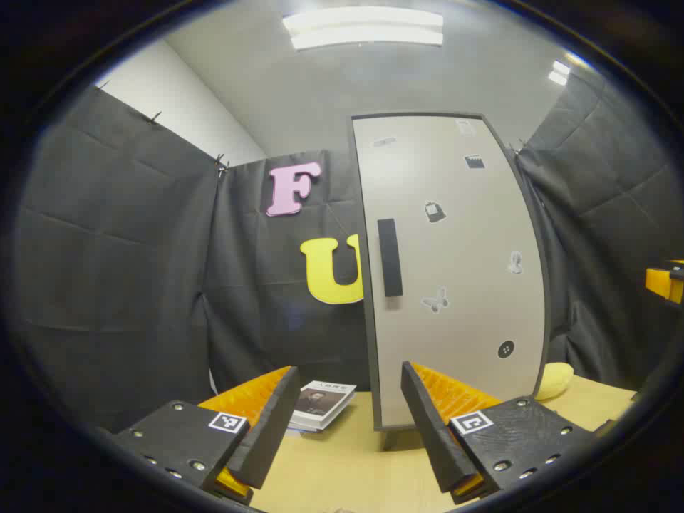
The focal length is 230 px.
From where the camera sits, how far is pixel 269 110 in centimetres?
183.1

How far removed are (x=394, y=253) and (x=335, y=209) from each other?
73.9cm

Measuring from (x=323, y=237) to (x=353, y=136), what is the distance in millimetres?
598

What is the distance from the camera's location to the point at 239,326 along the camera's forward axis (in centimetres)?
95.4

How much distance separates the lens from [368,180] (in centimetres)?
44.7

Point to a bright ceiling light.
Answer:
(363, 27)

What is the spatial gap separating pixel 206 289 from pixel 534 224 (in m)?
1.303

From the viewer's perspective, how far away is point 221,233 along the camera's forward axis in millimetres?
1076

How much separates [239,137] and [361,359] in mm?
2519

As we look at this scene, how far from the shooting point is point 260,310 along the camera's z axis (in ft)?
3.173

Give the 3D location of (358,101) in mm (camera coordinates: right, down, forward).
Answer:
(154, -1783, 1789)

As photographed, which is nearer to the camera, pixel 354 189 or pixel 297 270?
pixel 354 189

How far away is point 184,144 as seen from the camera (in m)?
0.910

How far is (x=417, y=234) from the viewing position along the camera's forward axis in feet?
1.321

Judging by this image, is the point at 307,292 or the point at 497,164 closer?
the point at 497,164

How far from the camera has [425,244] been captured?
39.7 centimetres

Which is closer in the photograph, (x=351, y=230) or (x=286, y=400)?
(x=286, y=400)

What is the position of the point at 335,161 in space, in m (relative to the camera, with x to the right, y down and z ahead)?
(-0.037, -0.605, 1.172)
